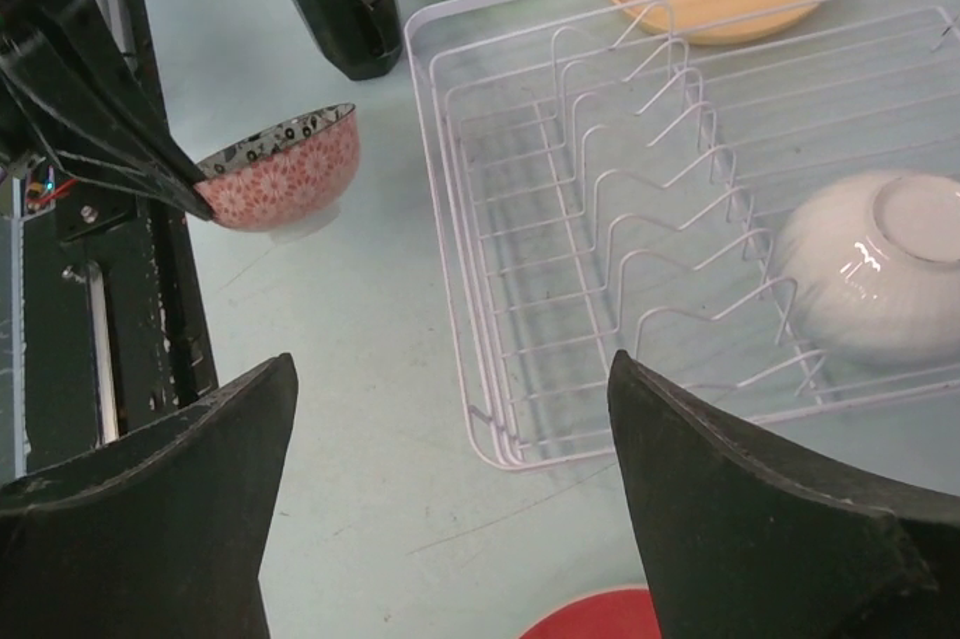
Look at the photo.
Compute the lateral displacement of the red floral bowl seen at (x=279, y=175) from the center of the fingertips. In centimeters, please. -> left by 9 cm
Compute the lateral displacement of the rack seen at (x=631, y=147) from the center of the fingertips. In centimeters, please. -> right by 14 cm
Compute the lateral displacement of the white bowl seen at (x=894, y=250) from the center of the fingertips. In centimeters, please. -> right by 22 cm
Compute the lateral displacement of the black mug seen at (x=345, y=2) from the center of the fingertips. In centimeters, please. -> left by 8 cm
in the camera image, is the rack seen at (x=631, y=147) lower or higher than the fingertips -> higher
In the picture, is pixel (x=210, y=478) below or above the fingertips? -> below
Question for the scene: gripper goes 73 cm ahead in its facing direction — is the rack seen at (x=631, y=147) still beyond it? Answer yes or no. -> no
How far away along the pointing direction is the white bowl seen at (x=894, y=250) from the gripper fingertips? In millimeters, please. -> ~127 mm
